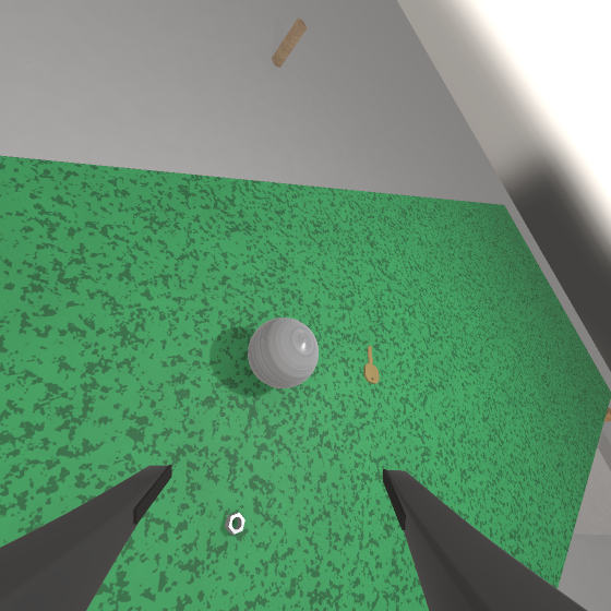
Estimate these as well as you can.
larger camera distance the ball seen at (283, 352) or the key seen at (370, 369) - the key
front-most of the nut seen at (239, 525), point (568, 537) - the nut seen at (239, 525)
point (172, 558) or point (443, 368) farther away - point (443, 368)
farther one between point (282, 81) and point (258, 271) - point (282, 81)
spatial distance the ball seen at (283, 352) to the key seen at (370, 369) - 185 mm
